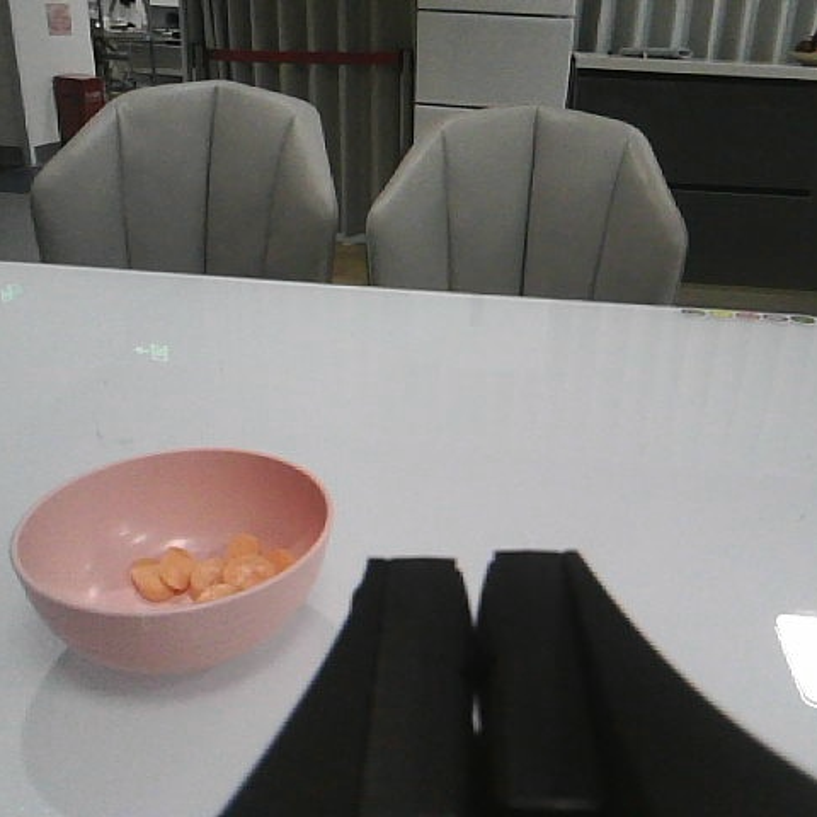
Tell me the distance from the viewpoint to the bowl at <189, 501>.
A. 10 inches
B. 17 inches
B.

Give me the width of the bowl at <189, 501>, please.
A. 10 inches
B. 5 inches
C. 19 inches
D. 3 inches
B.

